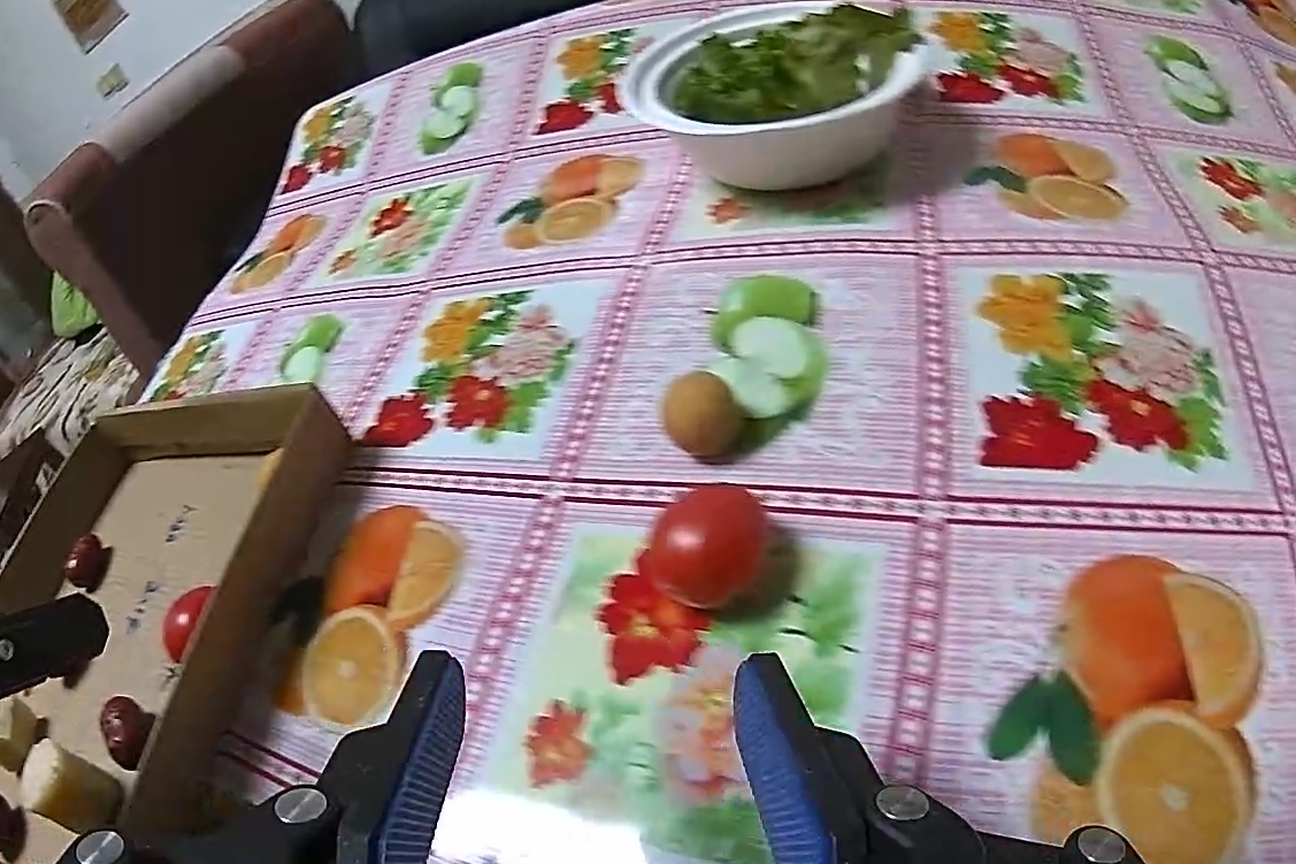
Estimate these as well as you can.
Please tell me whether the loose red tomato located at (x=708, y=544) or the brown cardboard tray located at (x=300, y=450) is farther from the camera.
the brown cardboard tray
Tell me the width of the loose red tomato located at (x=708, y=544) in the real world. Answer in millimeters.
30 mm
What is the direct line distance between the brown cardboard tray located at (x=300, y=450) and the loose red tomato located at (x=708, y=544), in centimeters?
16.8 cm
